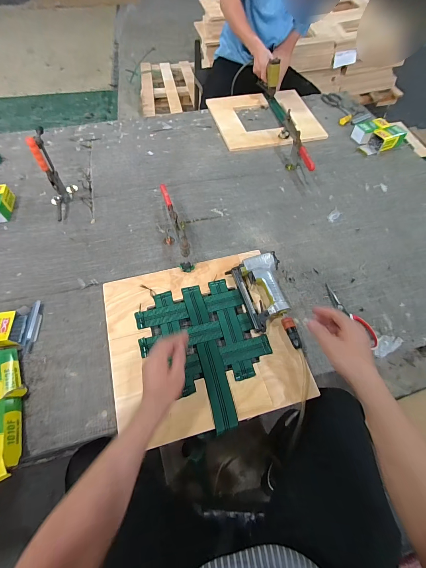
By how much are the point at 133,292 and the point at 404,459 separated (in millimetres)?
608

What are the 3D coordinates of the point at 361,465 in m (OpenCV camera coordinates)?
(0.293, 0.359, 0.510)

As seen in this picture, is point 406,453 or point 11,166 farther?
point 11,166

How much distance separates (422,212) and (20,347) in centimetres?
120.3

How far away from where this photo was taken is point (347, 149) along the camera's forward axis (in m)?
1.03

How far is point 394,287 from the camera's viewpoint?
69.1 cm

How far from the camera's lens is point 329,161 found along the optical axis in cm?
98.9

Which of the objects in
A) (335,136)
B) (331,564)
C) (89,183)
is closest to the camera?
(331,564)

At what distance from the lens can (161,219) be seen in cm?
82.5

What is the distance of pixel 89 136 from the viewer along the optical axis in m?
1.07

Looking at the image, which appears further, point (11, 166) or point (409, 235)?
point (11, 166)

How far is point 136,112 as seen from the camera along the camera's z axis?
2.13 metres

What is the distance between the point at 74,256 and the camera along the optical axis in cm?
74.4

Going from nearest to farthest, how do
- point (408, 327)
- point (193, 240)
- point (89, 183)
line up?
point (408, 327), point (193, 240), point (89, 183)

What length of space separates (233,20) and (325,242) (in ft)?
3.68

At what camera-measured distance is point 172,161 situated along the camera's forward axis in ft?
3.24

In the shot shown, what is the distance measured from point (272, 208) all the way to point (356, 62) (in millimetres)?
1826

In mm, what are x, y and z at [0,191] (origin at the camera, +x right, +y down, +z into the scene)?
(-675, -293, 822)

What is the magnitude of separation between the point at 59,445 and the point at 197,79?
1950mm

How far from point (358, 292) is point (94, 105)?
2581mm

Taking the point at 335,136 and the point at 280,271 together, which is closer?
the point at 280,271

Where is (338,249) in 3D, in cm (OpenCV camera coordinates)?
(37.3, -10.4, 77.0)

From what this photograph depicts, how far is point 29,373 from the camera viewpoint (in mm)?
580
